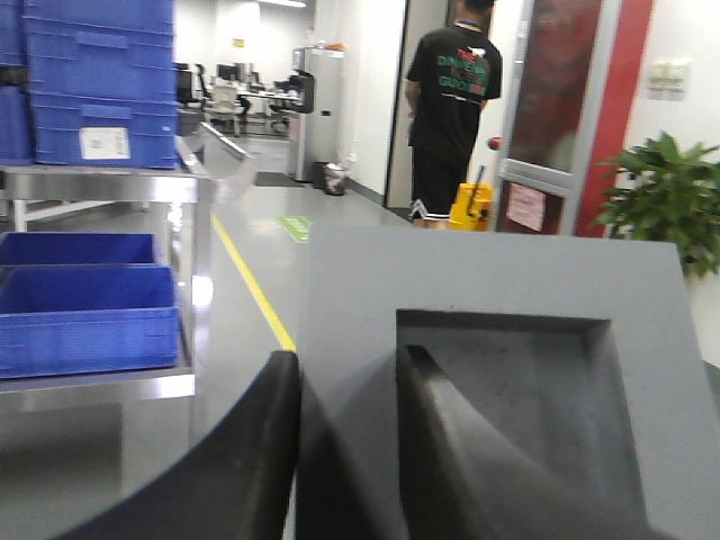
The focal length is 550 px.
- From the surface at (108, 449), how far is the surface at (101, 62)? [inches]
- 44.2 inches.
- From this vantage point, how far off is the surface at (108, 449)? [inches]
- 66.2 inches.
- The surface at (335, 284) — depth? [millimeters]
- 125 millimeters.
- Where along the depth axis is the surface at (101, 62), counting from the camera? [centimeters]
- 125.2 centimeters.
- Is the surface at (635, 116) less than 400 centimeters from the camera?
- Yep.
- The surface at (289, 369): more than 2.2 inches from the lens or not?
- Yep.
